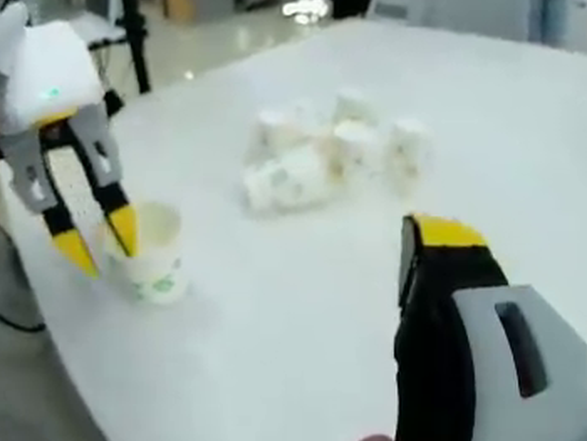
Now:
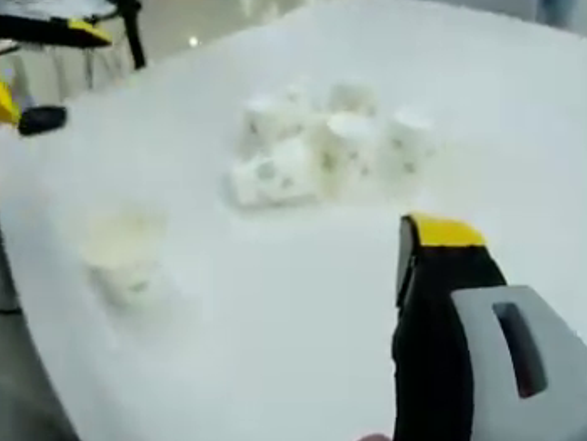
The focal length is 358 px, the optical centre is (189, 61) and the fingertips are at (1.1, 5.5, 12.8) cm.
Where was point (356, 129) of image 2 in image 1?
[360, 137]
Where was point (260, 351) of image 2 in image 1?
[279, 342]
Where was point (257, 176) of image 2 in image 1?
[269, 183]
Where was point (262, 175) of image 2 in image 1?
[274, 181]
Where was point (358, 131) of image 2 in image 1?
[362, 139]
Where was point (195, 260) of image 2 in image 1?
[212, 261]
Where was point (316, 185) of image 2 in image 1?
[324, 189]
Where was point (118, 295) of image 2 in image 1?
[140, 294]
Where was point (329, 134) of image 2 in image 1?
[336, 142]
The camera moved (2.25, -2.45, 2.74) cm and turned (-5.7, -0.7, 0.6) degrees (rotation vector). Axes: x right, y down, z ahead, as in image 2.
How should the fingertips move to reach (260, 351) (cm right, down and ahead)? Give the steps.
In image 1: (279, 342)
Lens distortion: too large to triangulate
Estimated depth ≈ 20.0 cm
Right of the camera ≈ 5.3 cm
Down from the camera ≈ 21.9 cm
From the fingertips = (right, down, depth) - fingertips = (5.3, 21.9, 20.0) - (1.1, 5.5, 12.8) = (4.2, 16.4, 7.2) cm
Between the fingers? no
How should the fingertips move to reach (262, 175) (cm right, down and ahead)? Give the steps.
In image 1: (274, 181)
Lens distortion: small
With the camera's turn undone = (274, 181) rotated by (5.7, 0.7, -0.6) degrees = (277, 142)
Disparity in y = 142 - 175 = -33 px
Pixels from centre = 142 - 61 = 81 px
Depth = (focal length * move down - pixels from centre * move ahead) / disparity = (358 * (-2.45) - 81 * 2.74) / (-33) = (-877.1 - 221.94) / (-33) = -1099.04 / (-33) = 33.3 cm
Right of the camera ≈ 7.1 cm
Down from the camera ≈ 11.1 cm
From the fingertips = (right, down, depth) - fingertips = (7.1, 11.1, 33.3) - (1.1, 5.5, 12.8) = (6.0, 5.6, 20.5) cm
Between the fingers? no
